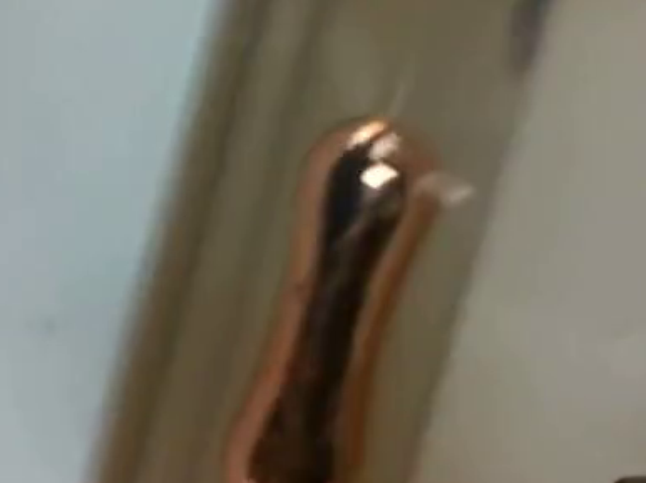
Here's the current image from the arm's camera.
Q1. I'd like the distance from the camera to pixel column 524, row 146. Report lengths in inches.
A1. About 14.0in.

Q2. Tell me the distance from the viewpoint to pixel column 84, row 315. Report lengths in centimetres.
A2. Close to 41.4cm.

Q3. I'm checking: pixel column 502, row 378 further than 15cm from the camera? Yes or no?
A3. yes

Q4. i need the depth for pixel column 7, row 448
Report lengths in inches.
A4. It's roughly 16.8in from the lens.

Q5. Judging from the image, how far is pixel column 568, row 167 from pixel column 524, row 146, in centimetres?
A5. Best guess: 1.7cm.

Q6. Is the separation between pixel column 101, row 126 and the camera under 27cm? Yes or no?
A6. no

